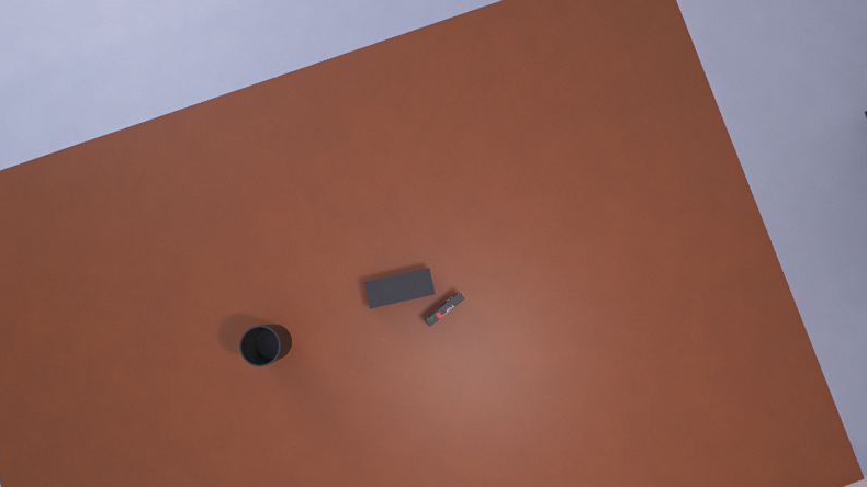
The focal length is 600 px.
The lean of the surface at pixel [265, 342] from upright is 90°.
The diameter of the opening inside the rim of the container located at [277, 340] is 2.4 inches.
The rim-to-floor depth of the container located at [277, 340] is 4.0 inches.
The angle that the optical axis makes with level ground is 83°.
